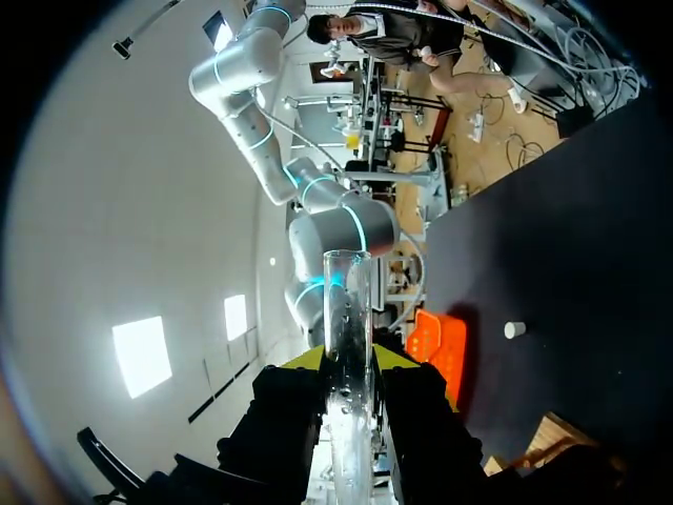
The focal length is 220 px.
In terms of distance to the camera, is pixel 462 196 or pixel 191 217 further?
pixel 191 217

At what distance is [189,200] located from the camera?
191.1 centimetres

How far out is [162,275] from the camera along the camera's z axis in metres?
1.534

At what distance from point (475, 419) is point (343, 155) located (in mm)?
6043

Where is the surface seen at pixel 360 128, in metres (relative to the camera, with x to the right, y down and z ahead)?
(0.238, -2.585, 3.730)

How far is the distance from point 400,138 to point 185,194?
11.064 feet

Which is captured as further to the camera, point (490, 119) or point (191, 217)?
point (191, 217)

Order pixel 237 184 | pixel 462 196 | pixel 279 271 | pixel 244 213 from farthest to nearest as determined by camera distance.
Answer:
pixel 279 271 → pixel 244 213 → pixel 237 184 → pixel 462 196

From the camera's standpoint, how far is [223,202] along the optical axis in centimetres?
264.2

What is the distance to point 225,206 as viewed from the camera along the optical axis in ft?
8.898

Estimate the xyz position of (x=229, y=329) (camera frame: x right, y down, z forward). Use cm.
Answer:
(-163.9, 92.1, 270.4)

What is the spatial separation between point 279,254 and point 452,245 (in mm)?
4764

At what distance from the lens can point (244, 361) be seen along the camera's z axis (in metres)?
3.057

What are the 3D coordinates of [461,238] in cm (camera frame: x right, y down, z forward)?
(24.0, -5.4, 43.0)

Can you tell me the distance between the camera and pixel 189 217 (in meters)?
1.946

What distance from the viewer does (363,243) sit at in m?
0.335

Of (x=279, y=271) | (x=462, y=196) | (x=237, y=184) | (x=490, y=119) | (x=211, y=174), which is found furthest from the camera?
(x=279, y=271)

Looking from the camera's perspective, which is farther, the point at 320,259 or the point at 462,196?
the point at 462,196

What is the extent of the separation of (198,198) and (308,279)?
2505mm

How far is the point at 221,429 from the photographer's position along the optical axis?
193.6cm

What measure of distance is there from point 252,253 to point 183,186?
203.4cm

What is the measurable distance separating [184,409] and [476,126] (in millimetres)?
3664

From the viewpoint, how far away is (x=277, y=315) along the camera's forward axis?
4.607 m
